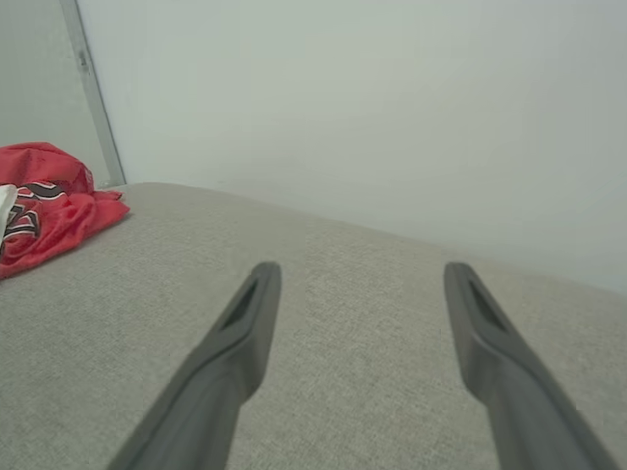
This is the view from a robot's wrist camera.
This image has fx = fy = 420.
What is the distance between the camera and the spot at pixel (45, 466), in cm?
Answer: About 20.1 cm.
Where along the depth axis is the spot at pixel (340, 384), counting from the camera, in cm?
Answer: About 22.7 cm.
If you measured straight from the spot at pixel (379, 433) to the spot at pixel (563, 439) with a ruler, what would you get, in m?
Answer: About 0.154 m.
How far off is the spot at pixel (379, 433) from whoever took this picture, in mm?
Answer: About 197 mm.
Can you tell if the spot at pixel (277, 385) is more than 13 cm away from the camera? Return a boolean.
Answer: True
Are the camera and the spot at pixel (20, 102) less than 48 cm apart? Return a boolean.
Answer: False
